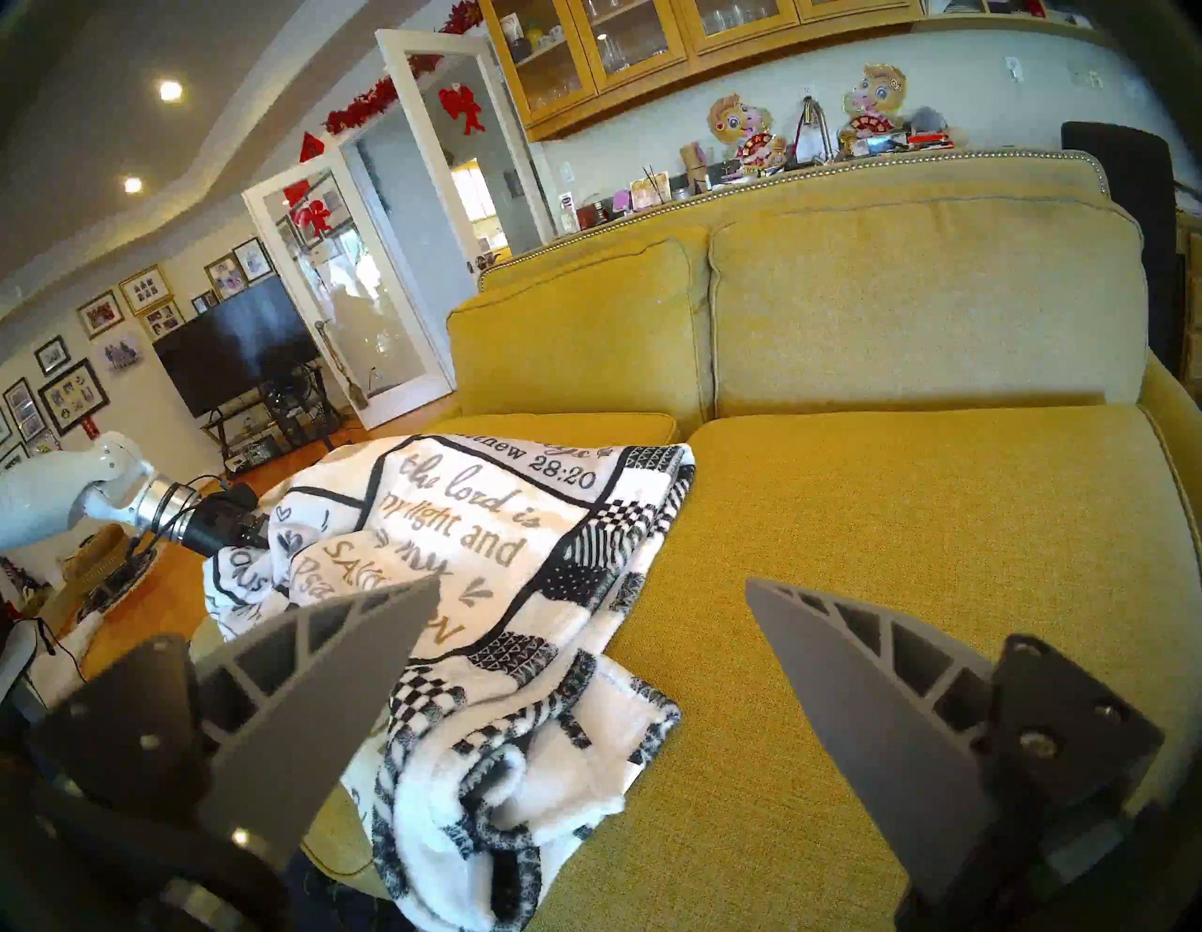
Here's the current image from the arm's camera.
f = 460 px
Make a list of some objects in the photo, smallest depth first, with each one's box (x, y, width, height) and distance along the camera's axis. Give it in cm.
yellow sofa: [436, 151, 766, 781]; 54.3 cm
gingerbread figure decoration: [709, 94, 78, 83]; 183.8 cm
red tinsel garland: [324, 0, 159, 135]; 193.7 cm
red bow: [438, 85, 47, 50]; 195.9 cm
white glass door: [356, 30, 198, 264]; 220.0 cm
white glass door: [243, 147, 210, 281]; 322.3 cm
framed picture: [139, 300, 46, 43]; 367.2 cm
black flat-screen television: [154, 276, 165, 140]; 371.5 cm
black TV stand: [202, 362, 140, 116]; 375.9 cm
framed picture: [233, 237, 41, 46]; 384.5 cm
framed picture: [205, 253, 42, 47]; 388.3 cm

